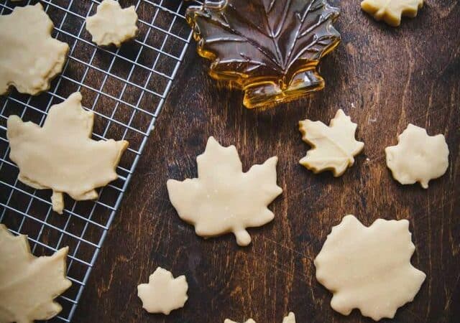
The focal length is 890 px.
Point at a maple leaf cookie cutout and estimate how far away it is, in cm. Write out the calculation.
Pixel: (64, 152)
Opposite edges: (6, 130), (117, 175)
Size in pixels = sqrt((117 - 6)^2 + (175 - 130)^2) = 120 px
Real size ≈ 7.8 cm
Depth = focal length * real size / size in pixels = 890 * 7.8 / 120 = 57.9 cm
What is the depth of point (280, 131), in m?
0.61
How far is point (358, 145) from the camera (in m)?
0.61
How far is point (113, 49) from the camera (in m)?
0.60
